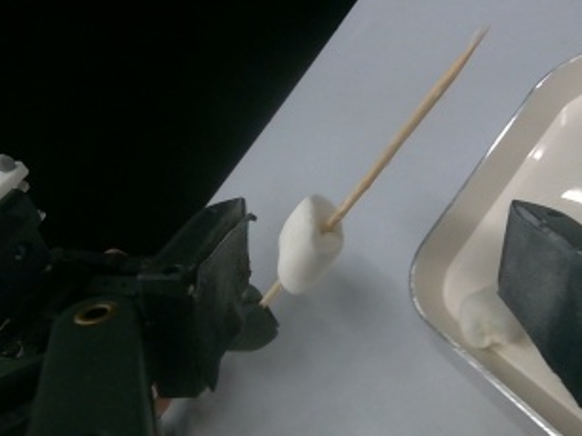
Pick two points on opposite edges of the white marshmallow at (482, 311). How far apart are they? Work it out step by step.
True size ≈ 2.2 cm
Edges: (474, 294), (498, 343)
Size in pixels = √((498 - 474)² + (343 - 294)²) = 55 px
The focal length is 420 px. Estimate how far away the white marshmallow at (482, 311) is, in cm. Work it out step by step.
Distance = focal length × true size / size in pixels = 420 × 2.2 / 55 = 16.8 cm
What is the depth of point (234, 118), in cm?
95.3
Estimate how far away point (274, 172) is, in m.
0.392
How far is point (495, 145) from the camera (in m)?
0.202
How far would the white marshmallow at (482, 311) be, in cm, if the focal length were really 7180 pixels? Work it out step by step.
Distance = focal length × true size / size in pixels = 7180 × 2.2 / 55 = 287.2 cm
